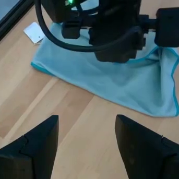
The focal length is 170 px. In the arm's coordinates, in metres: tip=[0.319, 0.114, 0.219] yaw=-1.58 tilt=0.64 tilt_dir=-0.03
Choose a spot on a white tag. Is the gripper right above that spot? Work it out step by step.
White tag: at (33, 33)
Where the gripper would land: (76, 137)
Error right in the picture ≈ -0.094 m
Error up in the picture ≈ 0.224 m
Picture right, in the arm's axes = (cos(yaw), sin(yaw)) = (cos(-1.58), sin(-1.58)) = (-0.009, -1.000)
Picture up, in the arm's axes = (-sin(yaw), cos(yaw)) = (1.000, -0.009)
Move = error right * picture right + error up * picture up = -0.094 * (-0.009, -1.000) + 0.224 * (1.000, -0.009) = (0.225, 0.092) m
Goal = tip + move = (0.319, 0.114) + (0.225, 0.092) = (0.544, 0.206) m
Distance to move = sqrt(0.225^2 + 0.092^2) = 0.243 m
Lined up (within 0.02 m)? 0.243 >= 0.02, so no
